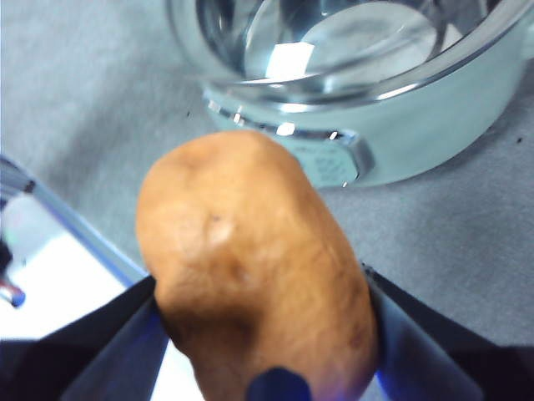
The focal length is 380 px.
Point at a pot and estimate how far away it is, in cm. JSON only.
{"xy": [393, 125], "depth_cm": 21.0}
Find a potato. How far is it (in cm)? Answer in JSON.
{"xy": [254, 260], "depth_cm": 8.4}
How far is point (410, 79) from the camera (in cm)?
18.7
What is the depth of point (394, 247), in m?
0.295
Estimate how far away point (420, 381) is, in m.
0.089
